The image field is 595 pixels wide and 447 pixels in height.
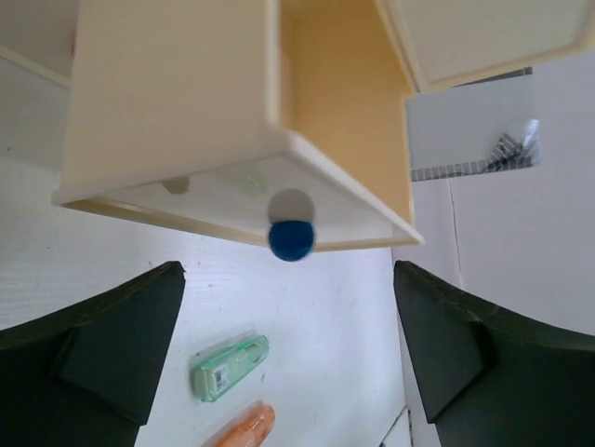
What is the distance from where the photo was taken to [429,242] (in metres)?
0.80

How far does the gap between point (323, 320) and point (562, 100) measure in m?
0.67

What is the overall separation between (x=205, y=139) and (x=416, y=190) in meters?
0.81

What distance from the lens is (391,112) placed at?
20.7cm

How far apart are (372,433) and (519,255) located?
1.467ft

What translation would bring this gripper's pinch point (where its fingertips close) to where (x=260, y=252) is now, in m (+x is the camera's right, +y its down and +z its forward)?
(-0.031, 0.006, 0.188)

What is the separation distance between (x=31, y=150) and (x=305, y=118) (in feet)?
0.48

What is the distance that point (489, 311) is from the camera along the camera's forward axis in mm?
89

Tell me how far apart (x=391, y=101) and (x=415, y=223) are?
0.65 m

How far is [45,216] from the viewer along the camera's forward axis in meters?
0.17

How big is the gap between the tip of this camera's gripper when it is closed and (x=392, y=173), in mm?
91

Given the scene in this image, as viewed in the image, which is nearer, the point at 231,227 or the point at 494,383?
the point at 494,383

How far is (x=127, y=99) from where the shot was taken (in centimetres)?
8.5

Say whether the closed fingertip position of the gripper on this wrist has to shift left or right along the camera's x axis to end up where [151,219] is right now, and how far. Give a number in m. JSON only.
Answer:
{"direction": "left", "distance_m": 0.045}

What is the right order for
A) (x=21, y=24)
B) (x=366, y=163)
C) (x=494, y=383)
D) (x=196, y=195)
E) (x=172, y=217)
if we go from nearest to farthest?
(x=494, y=383)
(x=196, y=195)
(x=172, y=217)
(x=21, y=24)
(x=366, y=163)

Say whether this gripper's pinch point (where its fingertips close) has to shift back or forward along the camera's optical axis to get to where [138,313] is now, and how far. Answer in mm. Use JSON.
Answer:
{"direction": "back", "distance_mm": 42}

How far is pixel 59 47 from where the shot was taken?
16.1 centimetres

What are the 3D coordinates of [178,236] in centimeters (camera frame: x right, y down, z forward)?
(-8.3, 0.5, 24.7)

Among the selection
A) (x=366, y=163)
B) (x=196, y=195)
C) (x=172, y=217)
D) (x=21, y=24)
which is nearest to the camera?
(x=196, y=195)

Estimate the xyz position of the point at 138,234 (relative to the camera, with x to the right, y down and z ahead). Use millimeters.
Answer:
(-98, 3, 218)

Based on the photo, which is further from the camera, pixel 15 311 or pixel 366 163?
pixel 366 163

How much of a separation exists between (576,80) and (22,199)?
0.91m

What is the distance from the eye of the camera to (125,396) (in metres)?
0.10

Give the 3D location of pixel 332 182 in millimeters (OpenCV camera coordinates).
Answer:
(8, -11, 88)

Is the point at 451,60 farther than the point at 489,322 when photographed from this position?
Yes

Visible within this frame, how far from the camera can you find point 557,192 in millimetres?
699

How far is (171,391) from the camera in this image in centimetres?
22.5
